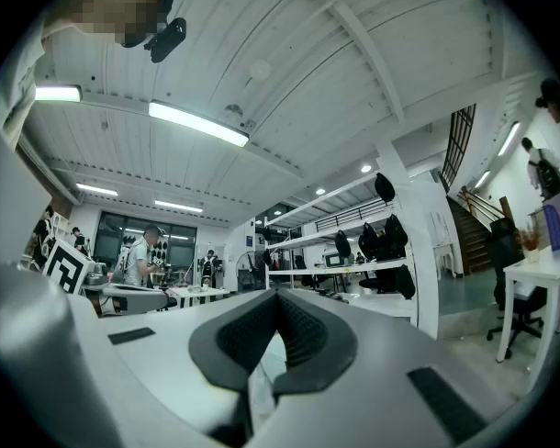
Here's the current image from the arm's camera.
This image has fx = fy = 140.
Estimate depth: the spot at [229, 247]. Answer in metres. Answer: roughly 5.04m
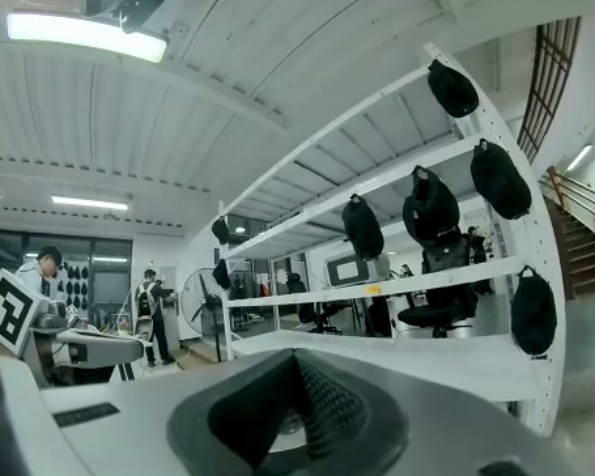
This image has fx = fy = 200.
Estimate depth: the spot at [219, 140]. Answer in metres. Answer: roughly 2.22m
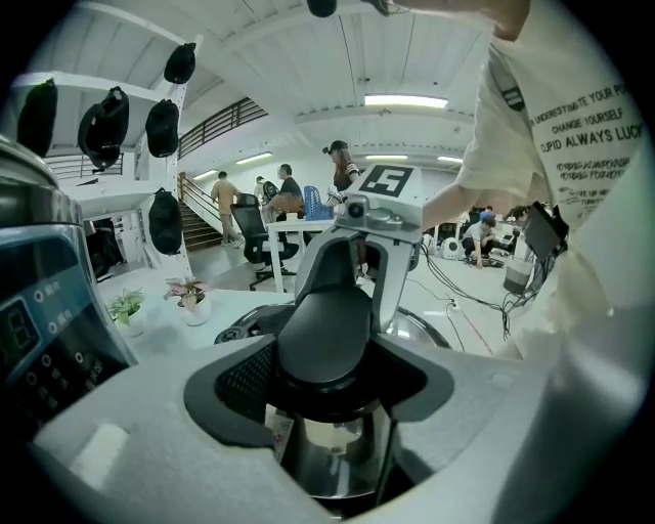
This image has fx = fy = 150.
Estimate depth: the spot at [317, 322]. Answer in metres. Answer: roughly 0.11m
